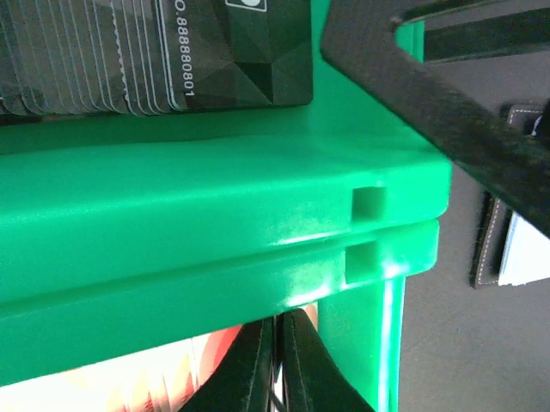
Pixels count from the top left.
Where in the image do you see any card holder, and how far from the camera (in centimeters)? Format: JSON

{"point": [491, 232], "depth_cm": 18.7}

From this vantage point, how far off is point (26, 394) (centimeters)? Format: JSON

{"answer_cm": 9.8}

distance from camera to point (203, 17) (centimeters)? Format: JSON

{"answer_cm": 9.3}

